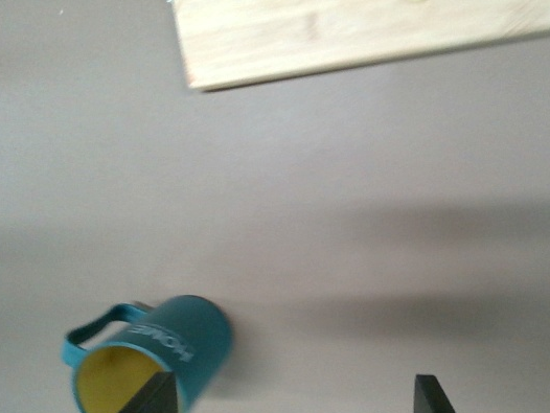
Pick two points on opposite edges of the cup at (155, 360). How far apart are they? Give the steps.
Real size ≈ 12.4 cm
Opposite edges: (63, 360), (224, 360)
Apparent size = 224 - 63 = 161 px
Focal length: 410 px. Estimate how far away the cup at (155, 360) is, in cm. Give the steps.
Distance from the camera = focal length · real size / apparent size = 410 · 12.4 / 161 = 31.6 cm
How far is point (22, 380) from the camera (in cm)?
39.6
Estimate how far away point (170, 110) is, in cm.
31.8
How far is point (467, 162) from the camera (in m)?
0.29
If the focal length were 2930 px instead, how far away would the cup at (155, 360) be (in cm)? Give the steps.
Distance from the camera = focal length · real size / apparent size = 2930 · 12.4 / 161 = 225.7 cm
